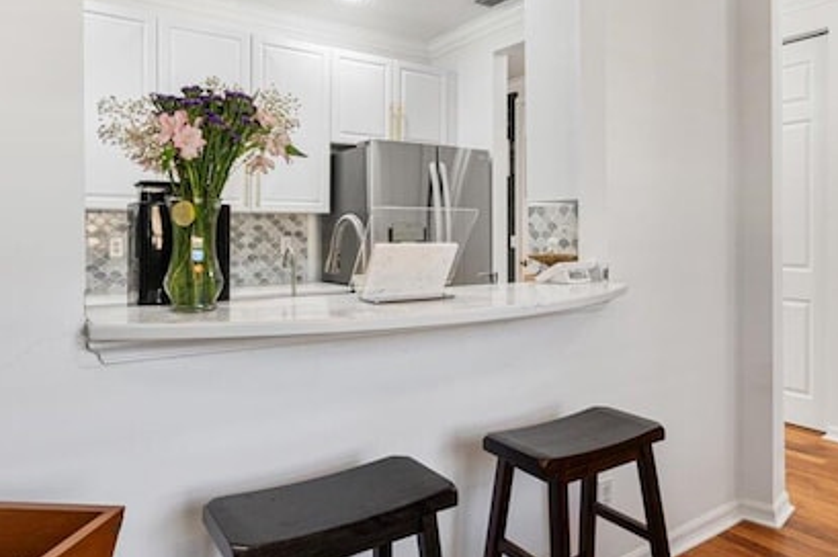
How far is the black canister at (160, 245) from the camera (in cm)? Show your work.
Endpoints: (166, 181), (166, 305)
Actual size ≈ 27.4 cm
Size in the image = 305 - 181 = 124 px
Focal length ≈ 640 px
Distance = focal length * actual size / size in the image = 640 * 27.4 / 124 = 141.4 cm
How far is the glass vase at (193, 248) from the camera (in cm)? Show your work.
Endpoints: (199, 202), (191, 311)
Actual size ≈ 23.4 cm
Size in the image = sqrt((199 - 191)^2 + (311 - 202)^2) = 109 px
Distance = focal length * actual size / size in the image = 640 * 23.4 / 109 = 137.4 cm
